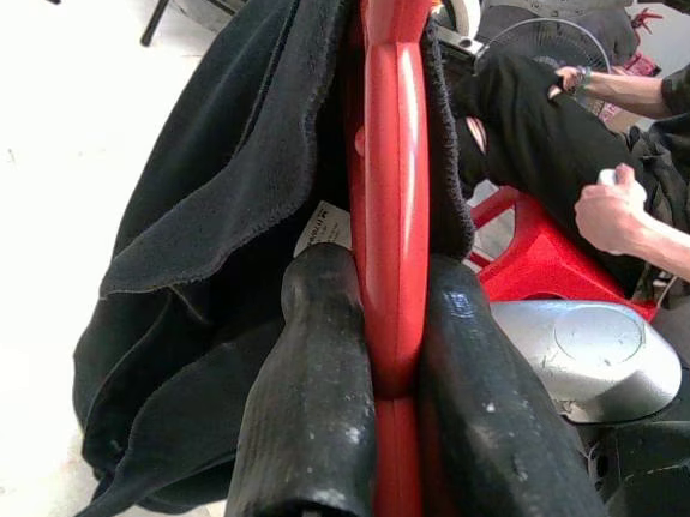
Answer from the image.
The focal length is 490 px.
what depth is point (159, 16) at
Reply in plain English.
Answer:
About 132.6 centimeters.
Tell me the distance from the camera to point (539, 140). Reply in plain English.
Answer:
Somewhere near 84.4 centimeters.
Could you estimate how far point (559, 180) is from the camera? Reply in plain English.
Answer:
About 84.1 centimeters.
Of the two, point (569, 157) and point (371, 232), which one is farther back? Reply in plain English.
Answer:
That would be point (569, 157).
How far away from the viewer does point (53, 295) sit? Reply in plain English.
Answer:
About 84.6 centimeters.
What is the Euclidean distance between point (159, 16) and point (539, 140)? Reply in plain English.
Answer:
roughly 108.8 centimeters
